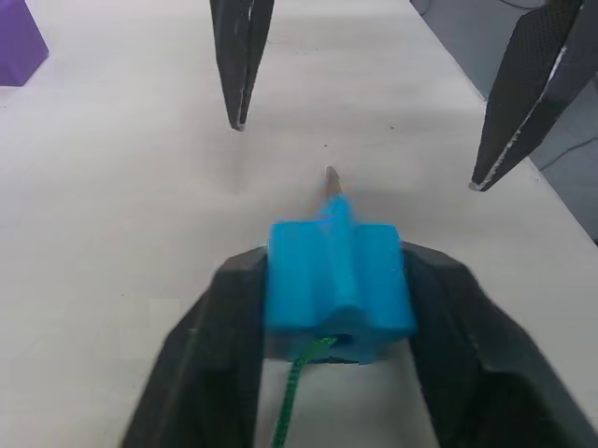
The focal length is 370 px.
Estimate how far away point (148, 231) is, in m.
0.12
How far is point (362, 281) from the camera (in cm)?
8.0
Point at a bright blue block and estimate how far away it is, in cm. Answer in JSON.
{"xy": [334, 275], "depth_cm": 7.6}
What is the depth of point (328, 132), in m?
0.15
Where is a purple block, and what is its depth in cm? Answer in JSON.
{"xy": [23, 50], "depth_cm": 16.3}
